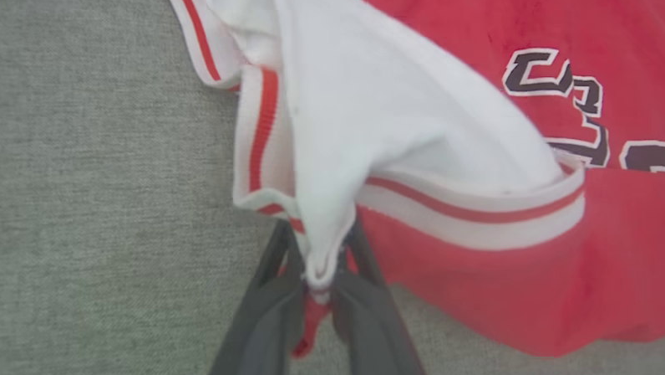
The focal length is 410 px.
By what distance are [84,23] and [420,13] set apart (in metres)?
0.141

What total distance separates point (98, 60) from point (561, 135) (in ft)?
0.640

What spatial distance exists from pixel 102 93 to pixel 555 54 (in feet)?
0.642

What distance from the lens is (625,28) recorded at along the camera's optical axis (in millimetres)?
224

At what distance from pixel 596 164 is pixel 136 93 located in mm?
200

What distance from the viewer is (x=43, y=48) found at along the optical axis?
0.490 feet

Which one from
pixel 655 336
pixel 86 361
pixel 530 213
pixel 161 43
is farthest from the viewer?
pixel 655 336

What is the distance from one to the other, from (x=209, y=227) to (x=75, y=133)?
5.7cm

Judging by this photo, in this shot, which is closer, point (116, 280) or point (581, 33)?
point (116, 280)

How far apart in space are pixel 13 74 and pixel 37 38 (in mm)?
16

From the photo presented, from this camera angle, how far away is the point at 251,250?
0.147 m

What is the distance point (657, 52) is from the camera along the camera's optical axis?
226 mm

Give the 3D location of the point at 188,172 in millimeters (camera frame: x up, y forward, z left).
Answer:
(6, 149, 52)

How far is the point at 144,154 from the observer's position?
0.482 feet

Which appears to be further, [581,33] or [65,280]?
[581,33]

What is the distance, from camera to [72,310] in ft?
0.424

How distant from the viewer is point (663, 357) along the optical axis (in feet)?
0.616

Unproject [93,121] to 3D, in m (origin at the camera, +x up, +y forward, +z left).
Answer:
(0.023, 0.146, 0.085)

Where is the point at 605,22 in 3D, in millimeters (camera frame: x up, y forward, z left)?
(91, 221, -150)

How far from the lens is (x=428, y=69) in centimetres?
10.9

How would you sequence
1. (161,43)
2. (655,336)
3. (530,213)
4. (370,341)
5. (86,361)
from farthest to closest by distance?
(655,336), (161,43), (86,361), (530,213), (370,341)

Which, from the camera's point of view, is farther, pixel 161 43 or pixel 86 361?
pixel 161 43

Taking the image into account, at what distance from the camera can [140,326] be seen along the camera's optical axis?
0.438 feet
